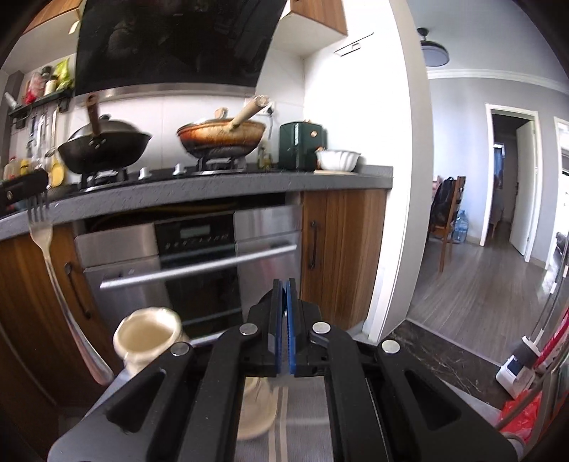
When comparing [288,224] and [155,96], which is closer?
[288,224]

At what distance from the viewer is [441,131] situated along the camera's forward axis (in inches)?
90.80

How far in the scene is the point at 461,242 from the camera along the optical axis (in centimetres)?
225.6

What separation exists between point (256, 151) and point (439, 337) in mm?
1363

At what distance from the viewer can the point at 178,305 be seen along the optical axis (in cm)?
48.7

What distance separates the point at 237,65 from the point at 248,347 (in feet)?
3.542

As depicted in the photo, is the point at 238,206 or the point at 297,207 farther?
the point at 297,207

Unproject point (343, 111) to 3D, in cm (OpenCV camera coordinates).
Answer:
(30.0, -59.4, 91.6)

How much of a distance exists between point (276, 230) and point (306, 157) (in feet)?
1.858

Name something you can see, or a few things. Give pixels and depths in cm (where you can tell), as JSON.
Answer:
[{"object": "grey plaid cloth", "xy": [302, 419], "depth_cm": 21.6}, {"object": "oven", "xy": [199, 263], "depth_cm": 45.7}, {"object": "fork", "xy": [53, 270]}, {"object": "cream ceramic utensil holder", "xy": [148, 336], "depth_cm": 20.6}]

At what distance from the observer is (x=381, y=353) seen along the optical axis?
0.204ft

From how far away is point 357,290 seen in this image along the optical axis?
875 mm

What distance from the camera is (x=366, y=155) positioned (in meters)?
0.863

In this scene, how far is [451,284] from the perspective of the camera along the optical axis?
1.349m

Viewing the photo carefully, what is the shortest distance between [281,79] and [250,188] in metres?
0.941

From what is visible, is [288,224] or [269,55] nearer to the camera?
[288,224]

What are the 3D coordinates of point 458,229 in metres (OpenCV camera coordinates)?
(2.405, -0.053, 2.267)

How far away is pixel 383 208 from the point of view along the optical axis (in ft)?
2.729
